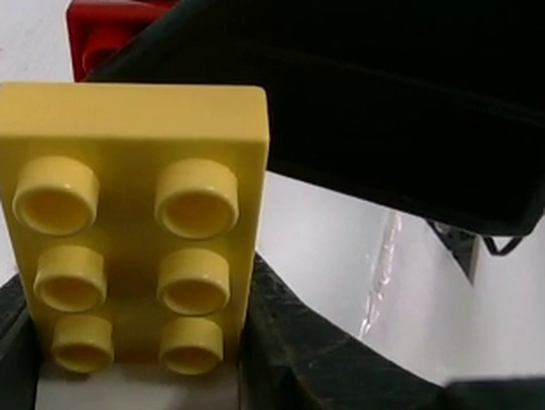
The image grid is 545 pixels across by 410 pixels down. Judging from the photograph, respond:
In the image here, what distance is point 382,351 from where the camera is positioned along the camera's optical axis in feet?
1.639

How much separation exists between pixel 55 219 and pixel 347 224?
0.424 meters

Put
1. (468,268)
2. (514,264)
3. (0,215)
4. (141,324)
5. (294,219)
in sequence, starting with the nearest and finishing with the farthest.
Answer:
(141,324) < (0,215) < (294,219) < (468,268) < (514,264)

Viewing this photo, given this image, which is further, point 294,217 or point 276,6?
point 294,217

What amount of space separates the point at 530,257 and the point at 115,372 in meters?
0.708

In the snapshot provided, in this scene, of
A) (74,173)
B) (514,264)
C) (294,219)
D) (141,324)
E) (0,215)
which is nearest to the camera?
(74,173)

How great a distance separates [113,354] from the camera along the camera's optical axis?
0.334ft

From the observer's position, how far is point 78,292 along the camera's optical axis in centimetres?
9.2

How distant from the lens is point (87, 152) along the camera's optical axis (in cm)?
7.8

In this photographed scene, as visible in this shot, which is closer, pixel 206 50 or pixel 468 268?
pixel 206 50

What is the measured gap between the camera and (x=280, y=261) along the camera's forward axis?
0.433 m

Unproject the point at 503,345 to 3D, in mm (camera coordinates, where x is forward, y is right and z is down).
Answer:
(661, 207, 127)

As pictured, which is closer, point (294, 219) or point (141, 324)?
point (141, 324)

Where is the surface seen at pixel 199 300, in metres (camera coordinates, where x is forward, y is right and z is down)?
(0.095, -0.010, 0.013)

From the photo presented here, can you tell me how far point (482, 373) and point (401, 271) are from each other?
143mm

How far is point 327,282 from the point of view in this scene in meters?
0.468

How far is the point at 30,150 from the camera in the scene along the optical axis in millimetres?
77

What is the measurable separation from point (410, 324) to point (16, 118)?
48.8 centimetres

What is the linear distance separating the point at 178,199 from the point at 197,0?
39mm

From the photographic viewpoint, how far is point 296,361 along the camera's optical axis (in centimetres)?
8.6

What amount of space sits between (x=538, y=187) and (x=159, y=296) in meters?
0.061

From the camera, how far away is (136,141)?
78mm

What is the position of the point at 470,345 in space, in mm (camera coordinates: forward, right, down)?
(606, 163, 117)
